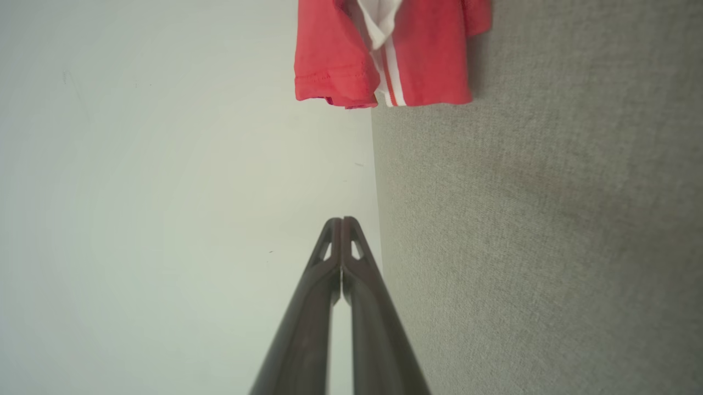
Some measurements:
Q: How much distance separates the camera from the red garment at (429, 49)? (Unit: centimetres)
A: ~11.6 cm
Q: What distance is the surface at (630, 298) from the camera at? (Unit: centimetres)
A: ~8.5 cm
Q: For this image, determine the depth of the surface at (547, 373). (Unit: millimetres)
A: ~115 mm
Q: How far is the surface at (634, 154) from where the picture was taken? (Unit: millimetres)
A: ~78 mm
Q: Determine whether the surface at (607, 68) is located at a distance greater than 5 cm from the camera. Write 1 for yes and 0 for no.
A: 1
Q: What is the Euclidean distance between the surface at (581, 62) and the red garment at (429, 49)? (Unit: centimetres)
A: ~5.6 cm
